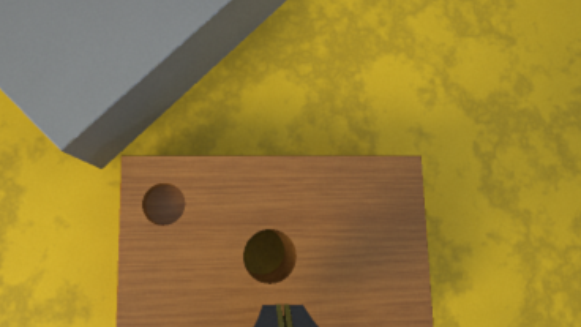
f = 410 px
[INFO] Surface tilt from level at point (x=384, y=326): 0°
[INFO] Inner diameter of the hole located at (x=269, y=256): 2.2 centimeters
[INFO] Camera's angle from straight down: 13°
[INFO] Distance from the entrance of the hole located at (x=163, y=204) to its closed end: 1.0 centimeters
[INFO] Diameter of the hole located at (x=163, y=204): 1.8 centimeters
